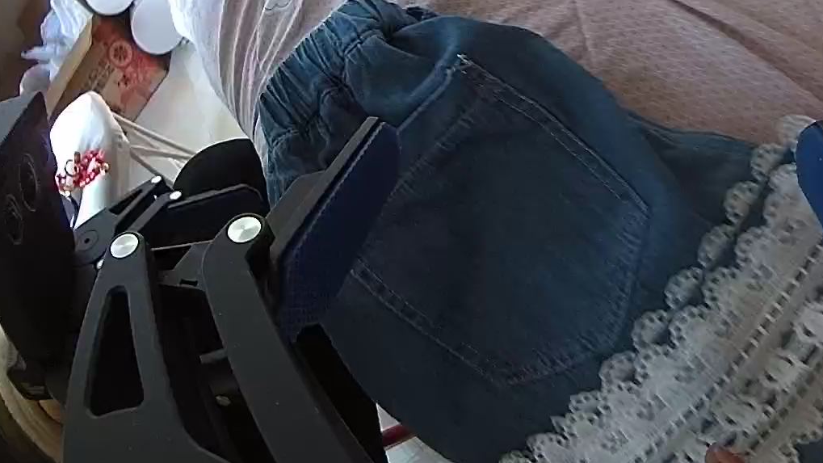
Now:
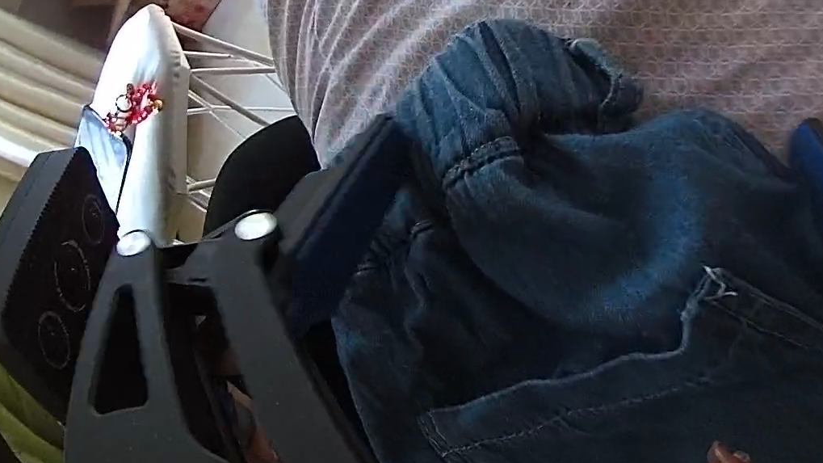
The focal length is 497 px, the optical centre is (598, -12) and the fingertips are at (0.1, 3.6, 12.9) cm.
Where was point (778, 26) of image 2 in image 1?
out of view
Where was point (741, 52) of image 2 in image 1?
[503, 13]
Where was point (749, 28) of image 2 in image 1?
[508, 1]
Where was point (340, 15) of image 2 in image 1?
[275, 42]
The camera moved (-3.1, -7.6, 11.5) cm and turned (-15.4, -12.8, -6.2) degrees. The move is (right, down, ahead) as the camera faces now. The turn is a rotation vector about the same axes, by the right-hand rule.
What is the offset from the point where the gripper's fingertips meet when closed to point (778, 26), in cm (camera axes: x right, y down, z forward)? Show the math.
Same point in image 1: out of view, so can't triangulate
Estimated depth ≈ 13.7 cm
Right of the camera ≈ 5.2 cm
Down from the camera ≈ 1.1 cm
From the fingertips = (right, down, depth) - fingertips = (5.2, 1.1, 13.7) - (0.1, 3.6, 12.9) = (5.1, -2.5, 0.8) cm
Between the fingers? no
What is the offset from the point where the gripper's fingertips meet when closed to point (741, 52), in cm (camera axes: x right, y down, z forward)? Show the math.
Same point in image 1: (503, 13)
Lens distortion: small
Without the rotation = (503, 13) rotated by (15.4, 12.8, 6.2) degrees = (620, -126)
Shift in y = -126 - 52 = -178 px
Pixels from centre = -126 - (-12) = -114 px
Depth = (focal length · move down - pixels from centre · move ahead) / shift = (497 · (-7.6) - (-114) · 11.5) / (-178) = (-3777.2 - (-1311)) / (-178) = -2466.2 / (-178) = 13.9 cm
Right of the camera = (x - centre x) · depth / focal length = (741 - 598) · 13.9 / 497 = 4.0 cm
Down from the camera = (y - centre y) · depth / focal length = (52 - (-12)) · 13.9 / 497 = 1.8 cm
From the fingertips = (right, down, depth) - fingertips = (4.0, 1.8, 13.9) - (0.1, 3.6, 12.9) = (3.9, -1.8, 1.0) cm
Between the fingers? maybe
